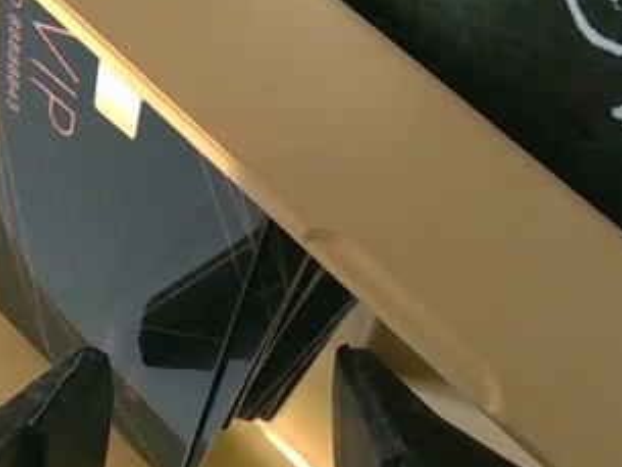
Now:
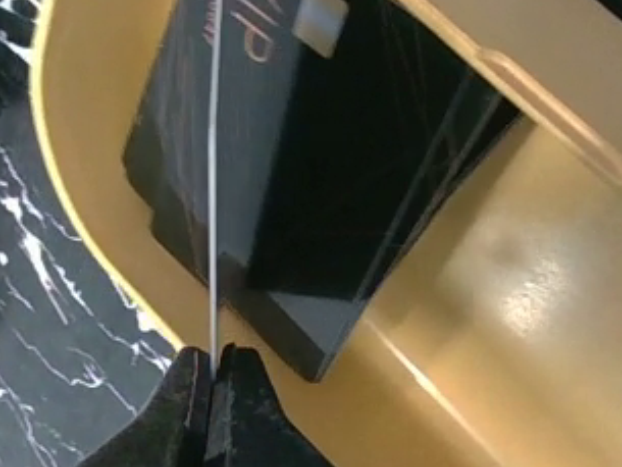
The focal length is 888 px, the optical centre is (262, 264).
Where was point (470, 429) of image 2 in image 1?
out of view
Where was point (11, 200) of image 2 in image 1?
out of view
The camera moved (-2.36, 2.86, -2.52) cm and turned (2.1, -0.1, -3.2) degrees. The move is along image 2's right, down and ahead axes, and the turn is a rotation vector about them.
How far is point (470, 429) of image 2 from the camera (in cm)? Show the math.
In image 1: out of view, so can't triangulate
Depth by eye ≈ 19.7 cm
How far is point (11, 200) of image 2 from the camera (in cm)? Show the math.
In image 1: out of view, so can't triangulate
Depth by eye ≈ 31.5 cm
